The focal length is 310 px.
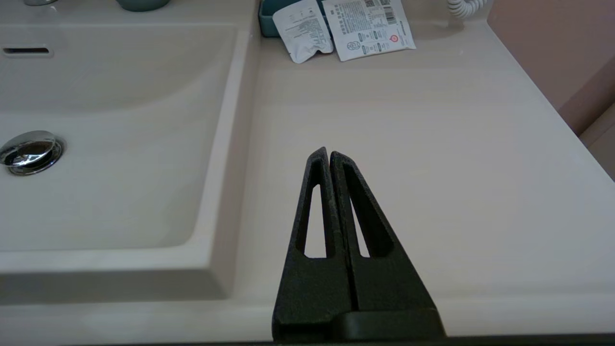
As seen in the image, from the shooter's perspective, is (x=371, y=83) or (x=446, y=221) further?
(x=371, y=83)

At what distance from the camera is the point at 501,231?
26.5cm

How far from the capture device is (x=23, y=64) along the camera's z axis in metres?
0.397

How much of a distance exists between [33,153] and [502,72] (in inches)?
24.23

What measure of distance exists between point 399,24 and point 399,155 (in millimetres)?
226

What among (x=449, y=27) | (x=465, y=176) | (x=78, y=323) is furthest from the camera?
(x=449, y=27)

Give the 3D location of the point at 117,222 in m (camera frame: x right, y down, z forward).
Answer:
(-0.203, 0.050, 0.322)

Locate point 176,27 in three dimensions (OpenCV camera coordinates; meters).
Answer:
(-0.166, -0.186, 0.379)

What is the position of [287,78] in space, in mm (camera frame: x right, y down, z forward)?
(-28, -127, 398)

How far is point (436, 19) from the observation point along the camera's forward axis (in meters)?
0.475

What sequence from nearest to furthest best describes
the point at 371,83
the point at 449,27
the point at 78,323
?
the point at 78,323
the point at 371,83
the point at 449,27

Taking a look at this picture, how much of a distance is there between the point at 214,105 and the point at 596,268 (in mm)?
411

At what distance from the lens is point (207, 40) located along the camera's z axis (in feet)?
1.270

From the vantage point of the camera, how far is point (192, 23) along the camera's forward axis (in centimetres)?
37.9

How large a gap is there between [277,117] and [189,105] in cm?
13.8

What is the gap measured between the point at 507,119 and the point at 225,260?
34.1 centimetres

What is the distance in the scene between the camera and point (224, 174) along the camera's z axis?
0.805 ft

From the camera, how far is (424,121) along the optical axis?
0.347 meters

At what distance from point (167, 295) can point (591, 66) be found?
0.791 metres

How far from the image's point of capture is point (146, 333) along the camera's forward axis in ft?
0.730

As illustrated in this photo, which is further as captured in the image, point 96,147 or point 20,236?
point 96,147

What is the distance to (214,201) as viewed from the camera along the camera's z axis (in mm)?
227

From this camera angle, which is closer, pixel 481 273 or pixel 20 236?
pixel 481 273
